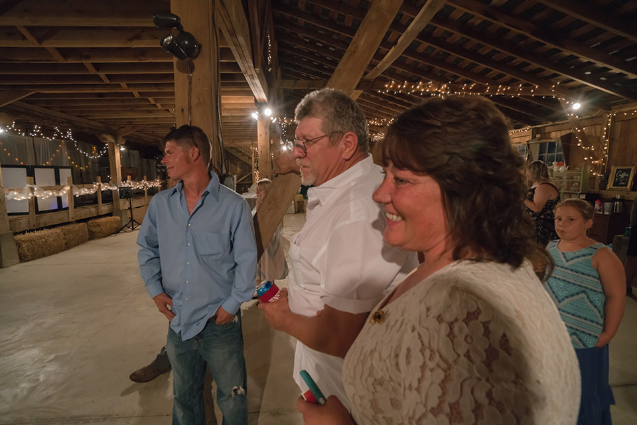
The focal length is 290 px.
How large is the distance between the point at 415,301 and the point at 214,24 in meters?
2.27

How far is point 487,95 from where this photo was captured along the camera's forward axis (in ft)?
25.0

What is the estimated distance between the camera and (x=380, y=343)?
2.31 feet

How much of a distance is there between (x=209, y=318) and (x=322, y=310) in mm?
1014

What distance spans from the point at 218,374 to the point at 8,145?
13038mm

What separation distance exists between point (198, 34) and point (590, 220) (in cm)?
306

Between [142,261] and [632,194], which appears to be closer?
[142,261]

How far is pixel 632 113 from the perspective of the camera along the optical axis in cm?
605

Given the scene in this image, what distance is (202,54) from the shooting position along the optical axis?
1.97 metres

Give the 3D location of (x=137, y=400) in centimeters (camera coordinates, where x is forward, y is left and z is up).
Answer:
(258, 163, -168)

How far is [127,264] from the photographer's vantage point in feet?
21.5

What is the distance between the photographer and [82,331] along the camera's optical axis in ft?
12.3

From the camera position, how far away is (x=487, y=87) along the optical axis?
6340 mm

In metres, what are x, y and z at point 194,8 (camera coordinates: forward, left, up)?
(1.97, 0.85, 1.40)

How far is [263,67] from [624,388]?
230 inches

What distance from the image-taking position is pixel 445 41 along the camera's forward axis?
18.8ft

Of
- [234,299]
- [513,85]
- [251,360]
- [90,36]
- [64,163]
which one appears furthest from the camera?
[64,163]

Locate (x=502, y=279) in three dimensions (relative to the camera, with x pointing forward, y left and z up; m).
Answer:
(0.60, -0.39, -0.14)

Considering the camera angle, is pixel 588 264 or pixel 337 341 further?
pixel 588 264

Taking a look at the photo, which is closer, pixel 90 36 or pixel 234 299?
pixel 234 299

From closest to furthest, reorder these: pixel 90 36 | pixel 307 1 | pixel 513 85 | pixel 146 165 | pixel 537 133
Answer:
1. pixel 90 36
2. pixel 307 1
3. pixel 513 85
4. pixel 537 133
5. pixel 146 165

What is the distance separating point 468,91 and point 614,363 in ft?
18.6

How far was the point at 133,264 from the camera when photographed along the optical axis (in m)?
6.51
